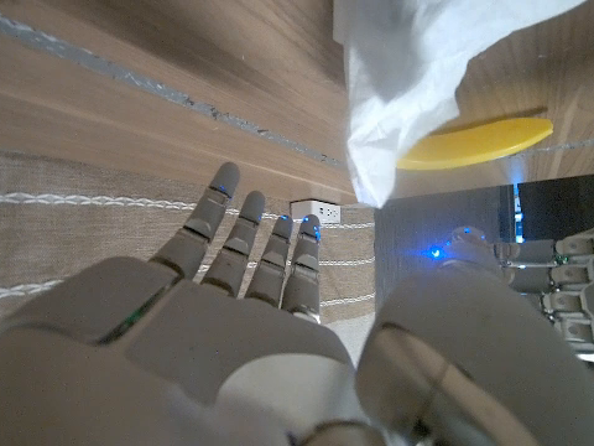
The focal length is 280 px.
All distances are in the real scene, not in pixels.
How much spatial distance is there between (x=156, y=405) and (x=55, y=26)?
8.66 inches

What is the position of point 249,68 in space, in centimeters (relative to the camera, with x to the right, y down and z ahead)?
(-3.6, -10.4, 20.5)

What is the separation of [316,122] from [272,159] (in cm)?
11.9

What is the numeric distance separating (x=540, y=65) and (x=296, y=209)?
0.457m

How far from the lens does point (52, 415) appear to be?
1.67 inches

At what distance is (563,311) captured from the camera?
232 mm

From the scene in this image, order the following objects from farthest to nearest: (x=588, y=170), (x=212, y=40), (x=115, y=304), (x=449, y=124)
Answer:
(x=588, y=170), (x=449, y=124), (x=212, y=40), (x=115, y=304)

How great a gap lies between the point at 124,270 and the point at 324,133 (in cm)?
27.1

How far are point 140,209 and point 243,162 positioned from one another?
165 millimetres

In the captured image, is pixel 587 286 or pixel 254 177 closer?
pixel 587 286

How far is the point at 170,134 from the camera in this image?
0.314 m

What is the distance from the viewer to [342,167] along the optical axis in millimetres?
429

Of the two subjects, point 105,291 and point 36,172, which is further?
point 36,172

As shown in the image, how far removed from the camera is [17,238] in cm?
30.4

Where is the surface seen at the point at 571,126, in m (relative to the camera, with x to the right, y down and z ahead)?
(0.272, -0.088, 0.294)

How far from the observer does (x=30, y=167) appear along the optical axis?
0.317m

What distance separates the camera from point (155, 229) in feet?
1.345

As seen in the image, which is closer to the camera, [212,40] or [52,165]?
[212,40]

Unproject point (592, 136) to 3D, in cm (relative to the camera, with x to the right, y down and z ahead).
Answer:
(31.7, -8.5, 32.0)

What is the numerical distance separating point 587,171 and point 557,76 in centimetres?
34.5

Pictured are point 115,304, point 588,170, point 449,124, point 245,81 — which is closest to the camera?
point 115,304

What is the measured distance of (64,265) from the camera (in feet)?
1.088

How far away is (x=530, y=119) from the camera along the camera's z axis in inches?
10.92
